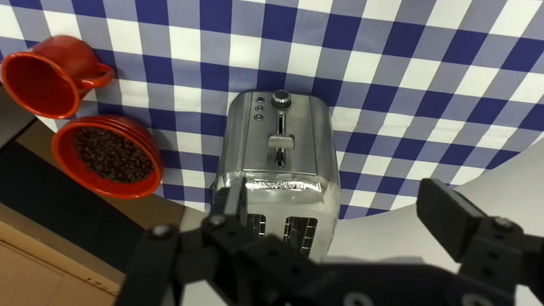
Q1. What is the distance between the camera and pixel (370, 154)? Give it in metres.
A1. Roughly 0.523m.

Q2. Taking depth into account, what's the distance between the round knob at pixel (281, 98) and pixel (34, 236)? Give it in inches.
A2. Around 26.8in.

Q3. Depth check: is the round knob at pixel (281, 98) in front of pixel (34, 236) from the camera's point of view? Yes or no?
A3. yes

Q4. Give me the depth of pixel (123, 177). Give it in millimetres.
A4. The depth is 529mm.

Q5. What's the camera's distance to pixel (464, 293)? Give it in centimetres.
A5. Maybe 7.3cm.

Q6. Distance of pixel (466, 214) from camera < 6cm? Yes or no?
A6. no

